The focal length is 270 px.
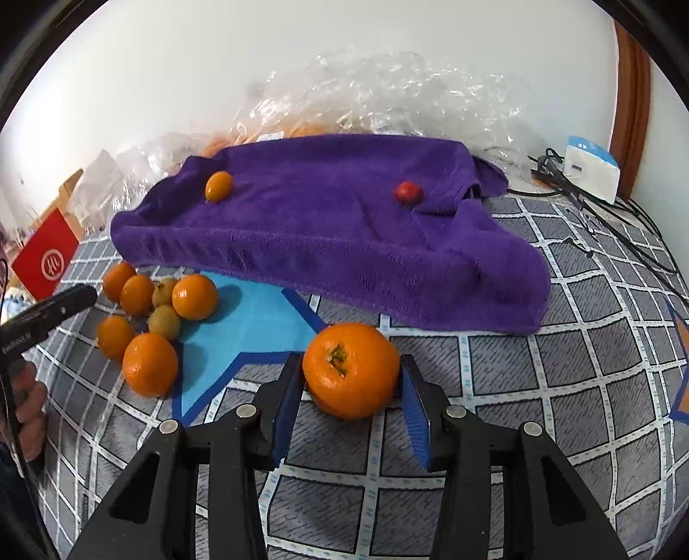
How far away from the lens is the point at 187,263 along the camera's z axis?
18.9cm

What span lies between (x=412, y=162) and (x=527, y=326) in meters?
0.206

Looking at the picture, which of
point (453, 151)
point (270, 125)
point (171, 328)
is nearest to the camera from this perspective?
point (171, 328)

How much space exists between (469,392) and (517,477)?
6.3cm

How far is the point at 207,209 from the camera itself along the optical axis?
0.258m

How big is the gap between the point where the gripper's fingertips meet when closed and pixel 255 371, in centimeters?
5.2

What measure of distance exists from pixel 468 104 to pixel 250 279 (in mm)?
354

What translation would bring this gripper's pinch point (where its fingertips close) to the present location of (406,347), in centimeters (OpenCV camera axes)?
(2.8, -0.9, 0.4)

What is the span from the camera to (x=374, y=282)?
5.43 inches

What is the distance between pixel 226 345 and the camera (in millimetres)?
145

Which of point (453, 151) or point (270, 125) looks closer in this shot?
point (453, 151)

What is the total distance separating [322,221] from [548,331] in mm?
180

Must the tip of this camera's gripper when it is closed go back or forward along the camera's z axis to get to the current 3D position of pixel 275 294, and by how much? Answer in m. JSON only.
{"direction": "forward", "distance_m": 0.037}

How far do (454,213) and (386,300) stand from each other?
9.3 cm

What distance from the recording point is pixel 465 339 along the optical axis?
129 millimetres

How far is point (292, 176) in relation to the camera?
27.6 centimetres

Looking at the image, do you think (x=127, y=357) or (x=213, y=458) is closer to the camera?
(x=213, y=458)

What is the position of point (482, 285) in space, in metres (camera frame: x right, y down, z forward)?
(0.066, -0.004, 0.120)

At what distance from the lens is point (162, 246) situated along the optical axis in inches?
7.32

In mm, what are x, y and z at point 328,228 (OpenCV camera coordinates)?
(-16, -49, 198)

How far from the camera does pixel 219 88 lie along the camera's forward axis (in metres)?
0.352

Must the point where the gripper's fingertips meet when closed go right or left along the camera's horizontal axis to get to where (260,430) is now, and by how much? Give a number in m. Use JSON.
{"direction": "left", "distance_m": 0.028}

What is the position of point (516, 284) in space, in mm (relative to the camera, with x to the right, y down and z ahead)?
(85, -5, 117)

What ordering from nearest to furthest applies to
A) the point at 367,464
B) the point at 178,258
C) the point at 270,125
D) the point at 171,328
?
the point at 367,464
the point at 171,328
the point at 178,258
the point at 270,125

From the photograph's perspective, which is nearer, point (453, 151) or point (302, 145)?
point (453, 151)

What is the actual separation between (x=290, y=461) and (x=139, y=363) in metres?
0.097

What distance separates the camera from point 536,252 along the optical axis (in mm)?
120
